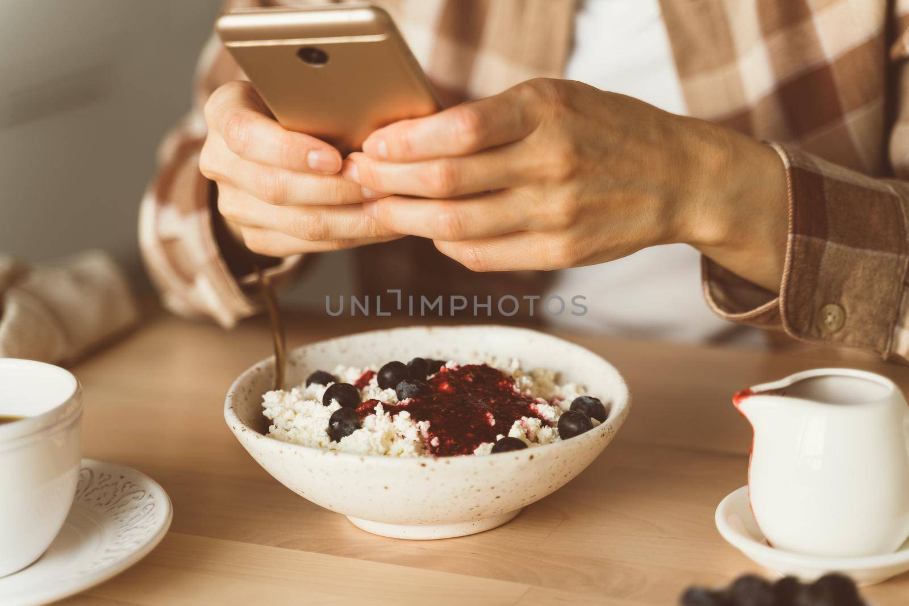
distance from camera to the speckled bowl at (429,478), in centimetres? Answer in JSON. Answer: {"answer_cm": 52.4}
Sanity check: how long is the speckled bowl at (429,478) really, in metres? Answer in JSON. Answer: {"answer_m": 0.163}
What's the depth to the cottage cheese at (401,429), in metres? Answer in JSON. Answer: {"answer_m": 0.557}
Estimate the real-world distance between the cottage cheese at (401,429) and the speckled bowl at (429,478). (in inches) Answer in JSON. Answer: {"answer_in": 1.6}
